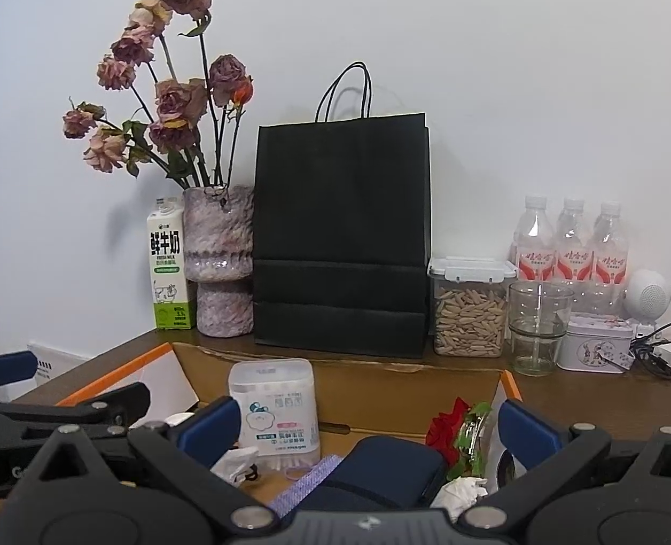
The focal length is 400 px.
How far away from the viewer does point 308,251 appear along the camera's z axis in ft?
1.864

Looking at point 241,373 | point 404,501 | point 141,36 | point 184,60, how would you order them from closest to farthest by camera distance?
point 404,501 → point 241,373 → point 141,36 → point 184,60

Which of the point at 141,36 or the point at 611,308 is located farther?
the point at 611,308

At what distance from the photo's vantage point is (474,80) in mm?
559

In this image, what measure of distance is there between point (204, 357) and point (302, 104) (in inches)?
18.38

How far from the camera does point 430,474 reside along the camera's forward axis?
9.12 inches

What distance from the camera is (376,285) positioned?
1.771 feet

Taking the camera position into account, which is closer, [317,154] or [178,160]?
[317,154]

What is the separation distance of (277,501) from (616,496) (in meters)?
0.251

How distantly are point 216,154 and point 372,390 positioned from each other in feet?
1.384

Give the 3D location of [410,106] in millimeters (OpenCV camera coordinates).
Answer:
(116, -271, 598)

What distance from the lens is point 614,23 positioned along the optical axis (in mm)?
458

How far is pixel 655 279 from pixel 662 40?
17.38 inches

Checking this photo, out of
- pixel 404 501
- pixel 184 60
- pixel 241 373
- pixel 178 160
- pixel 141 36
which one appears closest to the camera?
pixel 404 501

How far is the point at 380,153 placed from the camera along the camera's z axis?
0.516m

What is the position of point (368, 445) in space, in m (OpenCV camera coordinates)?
(0.022, 0.125, 0.268)

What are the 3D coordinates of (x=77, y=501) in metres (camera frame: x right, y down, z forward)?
(-0.045, 0.037, 0.048)

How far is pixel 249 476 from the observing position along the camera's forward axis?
0.274m

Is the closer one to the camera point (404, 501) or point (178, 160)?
point (404, 501)

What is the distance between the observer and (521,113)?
54.5 centimetres

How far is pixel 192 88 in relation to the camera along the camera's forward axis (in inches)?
19.38

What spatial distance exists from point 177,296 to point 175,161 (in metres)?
0.236

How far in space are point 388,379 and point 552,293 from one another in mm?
302
